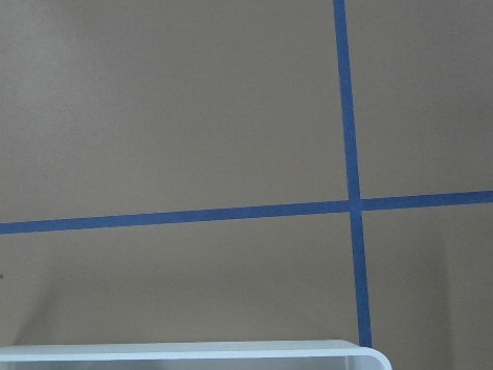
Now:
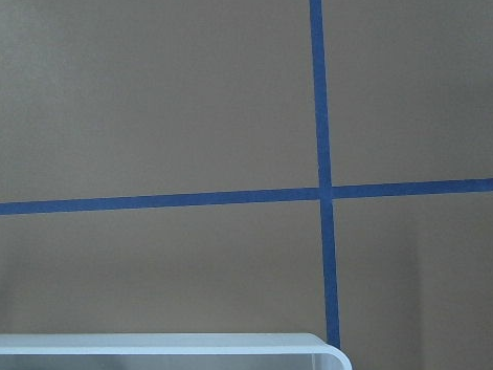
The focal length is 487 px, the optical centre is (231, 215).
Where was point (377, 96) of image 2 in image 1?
[401, 113]
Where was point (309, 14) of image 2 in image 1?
[334, 37]
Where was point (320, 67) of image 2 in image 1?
[347, 87]
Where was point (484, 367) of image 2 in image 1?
out of view
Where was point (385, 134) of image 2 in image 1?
[410, 149]
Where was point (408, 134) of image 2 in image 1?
[432, 148]
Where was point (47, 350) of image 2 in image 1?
[101, 357]
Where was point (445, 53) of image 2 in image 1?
[465, 72]
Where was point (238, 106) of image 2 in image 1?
[269, 124]
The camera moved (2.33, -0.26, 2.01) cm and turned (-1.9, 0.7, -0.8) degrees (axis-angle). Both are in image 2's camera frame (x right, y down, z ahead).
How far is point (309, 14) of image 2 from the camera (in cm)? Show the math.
Same point in image 1: (334, 37)
Lens distortion: small
With the camera's turn undone = (334, 37) rotated by (1.9, -0.7, 0.8) degrees = (332, 20)
Disparity in x = 332 - 309 = 23 px
Pixels from centre = 332 - 231 = 101 px
Depth = (focal length * move right - pixels from centre * move ahead) / disparity = (487 * 2.33 - 101 * 2.01) / 23 = (1134.71 - 203.01) / 23 = 931.7 / 23 = 40.5 cm
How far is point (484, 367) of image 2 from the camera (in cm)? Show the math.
Same point in image 1: out of view, so can't triangulate
Depth: about 36.4 cm
